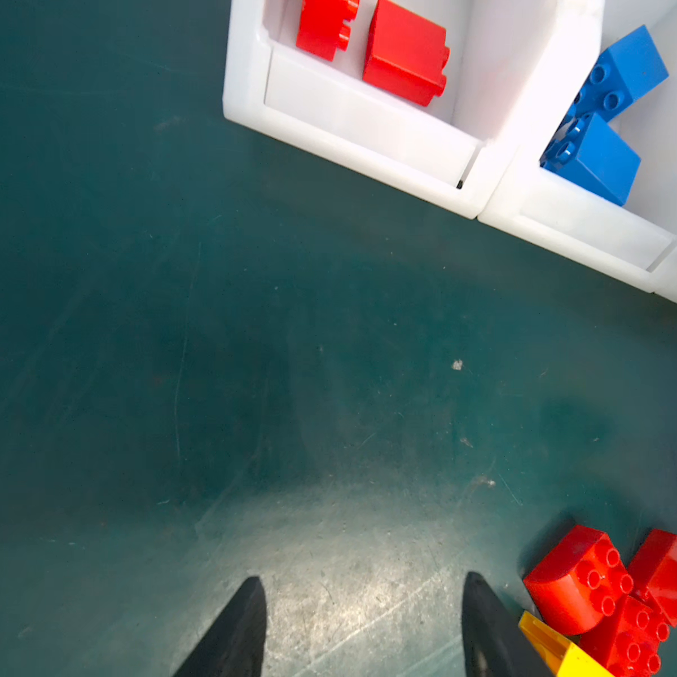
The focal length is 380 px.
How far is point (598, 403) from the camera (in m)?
0.229
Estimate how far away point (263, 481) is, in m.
0.169
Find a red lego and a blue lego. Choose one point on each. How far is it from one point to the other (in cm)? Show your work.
Red lego: at (405, 50), depth ≈ 19.0 cm
Blue lego: at (589, 156), depth ≈ 19.6 cm
Gap in the image plane ≈ 10.7 cm
Depth gap = 19.6 − 19.0 = 0.6 cm
Total distance = √(gap in the image plane² + depth gap²) = √(10.7² + 0.6²) = 10.7 cm
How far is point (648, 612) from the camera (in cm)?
20.6
